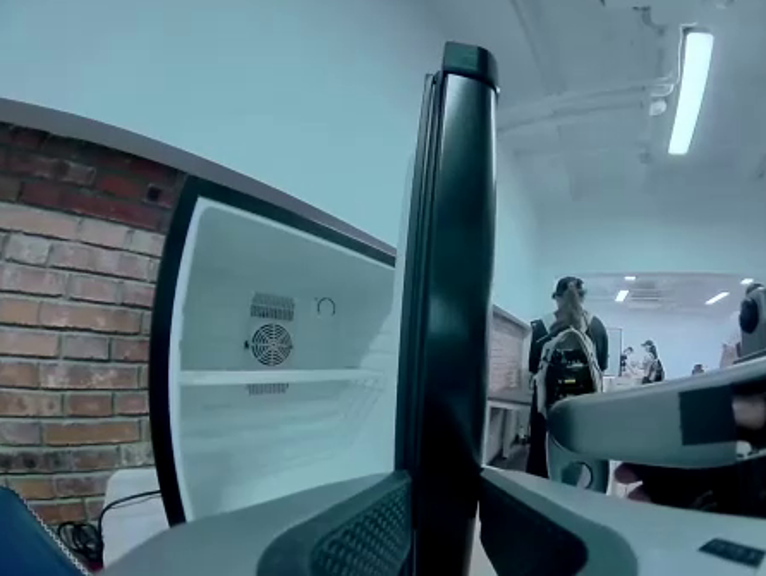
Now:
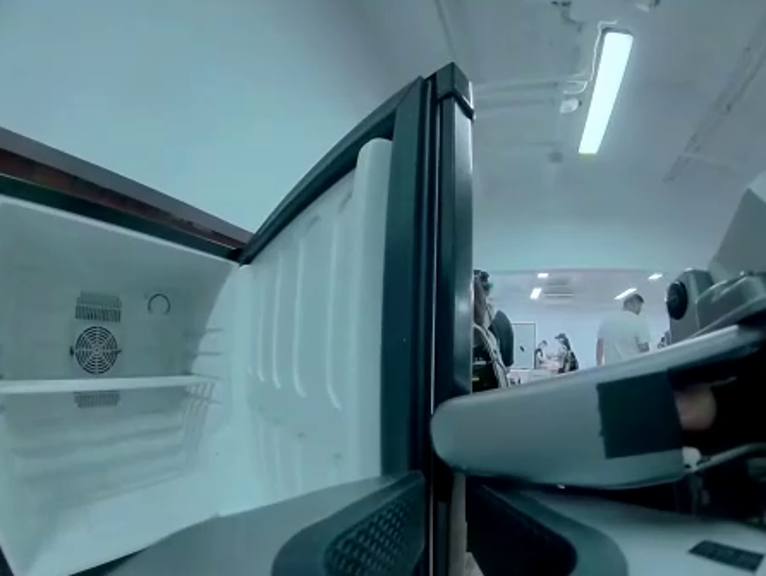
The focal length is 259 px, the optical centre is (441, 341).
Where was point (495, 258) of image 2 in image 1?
[585, 261]
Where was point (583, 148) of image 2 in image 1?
[672, 149]
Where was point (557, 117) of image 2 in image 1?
[646, 120]
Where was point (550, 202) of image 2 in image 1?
[639, 203]
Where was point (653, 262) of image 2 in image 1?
[741, 266]
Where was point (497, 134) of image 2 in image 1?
[584, 137]
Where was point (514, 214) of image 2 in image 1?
[602, 216]
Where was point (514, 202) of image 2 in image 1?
[602, 203]
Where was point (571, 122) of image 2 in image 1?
[660, 124]
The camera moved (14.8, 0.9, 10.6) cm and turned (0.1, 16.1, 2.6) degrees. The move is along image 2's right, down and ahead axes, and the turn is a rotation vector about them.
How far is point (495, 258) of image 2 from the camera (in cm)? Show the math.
Match in image 1: (585, 261)
Lens distortion: too large to triangulate
Estimated depth ≈ 299.5 cm
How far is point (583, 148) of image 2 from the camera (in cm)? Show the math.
Match in image 1: (672, 149)
Lens distortion: too large to triangulate
Estimated depth ≈ 183.3 cm
